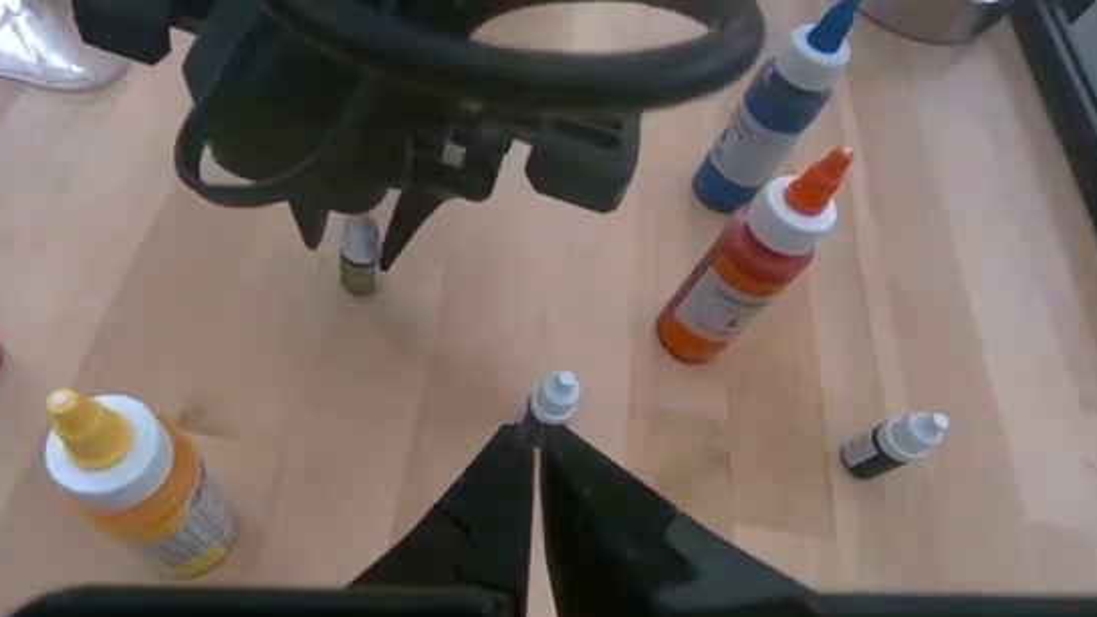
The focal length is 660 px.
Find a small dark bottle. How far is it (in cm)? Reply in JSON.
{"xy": [902, 436], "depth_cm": 26.8}
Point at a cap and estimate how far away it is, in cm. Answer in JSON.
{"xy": [553, 402], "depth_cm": 25.0}
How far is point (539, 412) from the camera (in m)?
0.257
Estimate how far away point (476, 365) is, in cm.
29.4
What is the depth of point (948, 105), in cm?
43.9
